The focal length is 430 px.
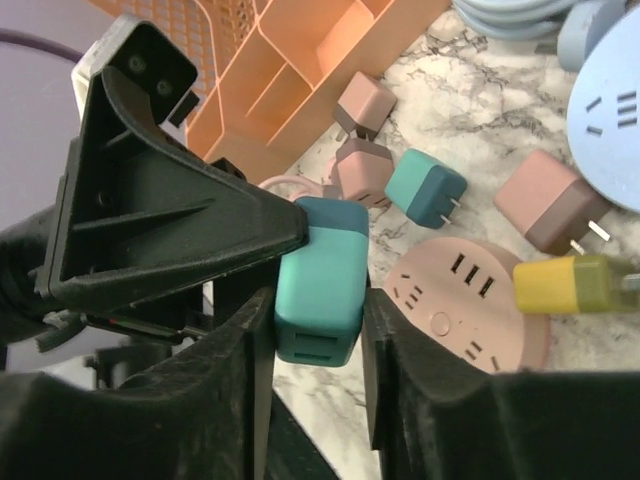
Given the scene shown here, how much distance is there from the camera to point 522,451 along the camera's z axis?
0.035 metres

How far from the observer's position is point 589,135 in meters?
0.204

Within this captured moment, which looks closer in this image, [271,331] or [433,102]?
[271,331]

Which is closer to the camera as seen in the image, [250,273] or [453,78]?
[250,273]

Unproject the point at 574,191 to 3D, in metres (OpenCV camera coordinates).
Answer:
(0.127, -0.024, 0.209)

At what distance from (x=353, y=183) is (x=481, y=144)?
0.094m

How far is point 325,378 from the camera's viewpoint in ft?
1.268

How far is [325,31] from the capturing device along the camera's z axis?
39.7 cm

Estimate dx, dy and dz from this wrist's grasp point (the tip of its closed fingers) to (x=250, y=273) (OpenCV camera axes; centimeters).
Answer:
(-3.2, -0.4, 4.8)

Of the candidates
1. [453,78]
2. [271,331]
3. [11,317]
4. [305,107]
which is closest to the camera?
[271,331]

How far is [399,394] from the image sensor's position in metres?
0.076

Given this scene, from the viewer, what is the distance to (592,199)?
0.205m

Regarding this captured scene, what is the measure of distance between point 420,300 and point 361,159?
11.5 cm

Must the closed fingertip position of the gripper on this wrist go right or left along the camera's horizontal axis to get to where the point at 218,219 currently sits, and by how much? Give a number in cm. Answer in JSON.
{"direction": "left", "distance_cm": 3.3}

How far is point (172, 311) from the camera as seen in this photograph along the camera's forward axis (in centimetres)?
18.4

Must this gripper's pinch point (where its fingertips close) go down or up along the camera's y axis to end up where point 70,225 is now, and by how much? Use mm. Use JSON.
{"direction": "up", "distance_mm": 24}

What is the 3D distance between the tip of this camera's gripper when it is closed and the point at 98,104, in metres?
0.117

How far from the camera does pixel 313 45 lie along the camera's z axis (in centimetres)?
40.6

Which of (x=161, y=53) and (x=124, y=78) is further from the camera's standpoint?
(x=161, y=53)

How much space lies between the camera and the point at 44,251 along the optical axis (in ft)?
0.626

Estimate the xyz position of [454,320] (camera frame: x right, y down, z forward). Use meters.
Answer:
(0.080, 0.048, 0.253)

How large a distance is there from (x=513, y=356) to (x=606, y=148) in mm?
112

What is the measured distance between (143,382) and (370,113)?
310mm

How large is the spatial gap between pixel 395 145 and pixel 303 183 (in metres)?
0.103

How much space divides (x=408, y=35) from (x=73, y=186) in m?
0.281

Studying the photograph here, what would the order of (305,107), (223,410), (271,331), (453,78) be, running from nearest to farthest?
(223,410)
(271,331)
(453,78)
(305,107)

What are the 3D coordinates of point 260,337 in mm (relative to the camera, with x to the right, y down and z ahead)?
(-15, 25, 114)
